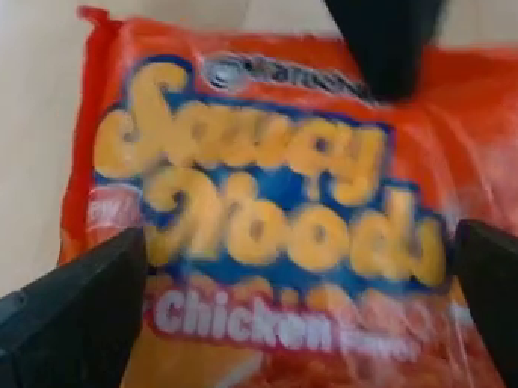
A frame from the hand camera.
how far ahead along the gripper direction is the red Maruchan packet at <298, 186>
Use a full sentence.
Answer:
For the fingertips to be even with the red Maruchan packet at <298, 186>, the arm must advance 0.3 inches.
